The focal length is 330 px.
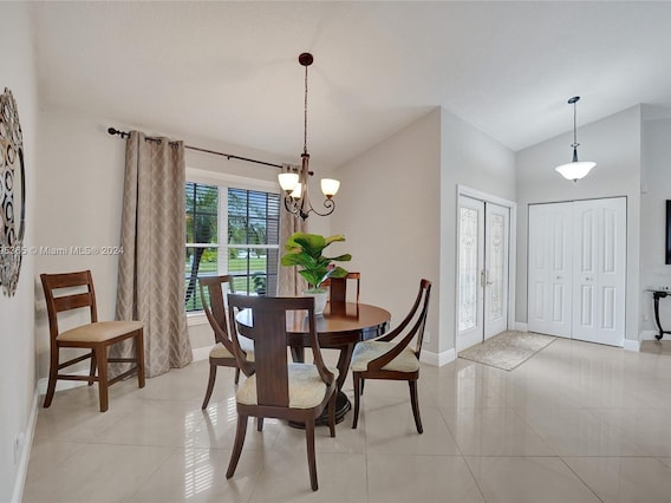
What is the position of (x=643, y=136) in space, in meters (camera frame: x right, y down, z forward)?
(4.28, -1.60, 4.32)

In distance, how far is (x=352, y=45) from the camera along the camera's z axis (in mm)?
2529

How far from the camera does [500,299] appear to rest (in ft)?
16.2

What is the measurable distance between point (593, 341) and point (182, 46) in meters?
5.82

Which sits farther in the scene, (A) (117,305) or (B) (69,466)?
(A) (117,305)

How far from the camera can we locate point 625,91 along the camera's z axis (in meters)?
3.68

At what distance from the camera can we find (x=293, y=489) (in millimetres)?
1729

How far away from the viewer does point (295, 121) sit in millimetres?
3550

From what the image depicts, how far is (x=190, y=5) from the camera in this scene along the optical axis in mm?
2068

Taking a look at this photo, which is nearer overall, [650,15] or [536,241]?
[650,15]

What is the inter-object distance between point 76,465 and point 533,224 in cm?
574

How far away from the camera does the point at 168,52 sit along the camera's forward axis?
2.42 meters

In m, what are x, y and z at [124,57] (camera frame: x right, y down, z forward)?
(-1.51, -1.40, 2.43)

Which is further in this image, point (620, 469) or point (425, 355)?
point (425, 355)

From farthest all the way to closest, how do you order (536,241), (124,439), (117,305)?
(536,241) → (117,305) → (124,439)

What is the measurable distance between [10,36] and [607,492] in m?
3.70

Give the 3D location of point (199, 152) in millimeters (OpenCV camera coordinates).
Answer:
(-1498, -1093, 3694)

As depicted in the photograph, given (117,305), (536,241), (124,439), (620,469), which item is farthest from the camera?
(536,241)

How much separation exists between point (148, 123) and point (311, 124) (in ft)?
5.28

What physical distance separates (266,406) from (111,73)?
2.69m

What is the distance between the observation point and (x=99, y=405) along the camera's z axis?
263 centimetres

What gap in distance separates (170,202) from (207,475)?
8.26ft

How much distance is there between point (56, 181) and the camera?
2.92 metres
